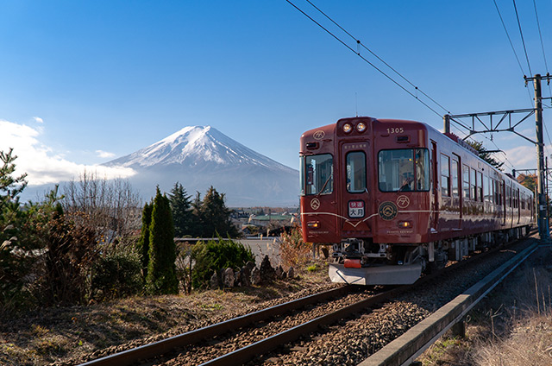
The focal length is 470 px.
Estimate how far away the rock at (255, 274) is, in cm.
964.5
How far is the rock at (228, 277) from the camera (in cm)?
921.5
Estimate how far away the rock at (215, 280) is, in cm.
925.8
